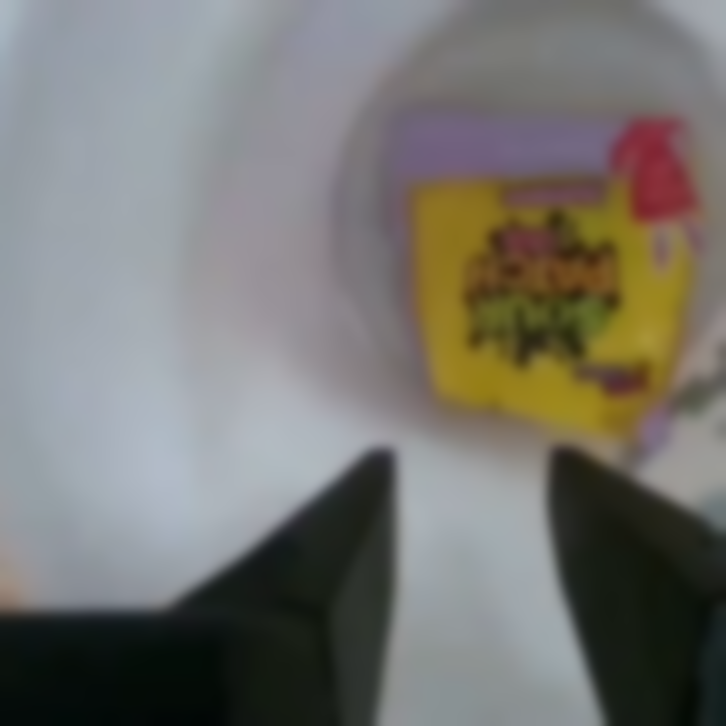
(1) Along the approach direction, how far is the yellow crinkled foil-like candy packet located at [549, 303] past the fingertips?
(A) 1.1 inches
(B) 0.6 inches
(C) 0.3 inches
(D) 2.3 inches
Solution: D
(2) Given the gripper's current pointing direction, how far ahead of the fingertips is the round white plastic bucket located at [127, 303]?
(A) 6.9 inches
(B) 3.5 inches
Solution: B
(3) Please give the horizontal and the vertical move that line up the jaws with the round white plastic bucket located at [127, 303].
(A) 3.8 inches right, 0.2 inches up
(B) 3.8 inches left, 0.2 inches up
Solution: B
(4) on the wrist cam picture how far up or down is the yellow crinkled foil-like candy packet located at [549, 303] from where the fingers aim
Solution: 0.5 inches up
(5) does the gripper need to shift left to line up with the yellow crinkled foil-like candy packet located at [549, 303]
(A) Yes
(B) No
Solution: B
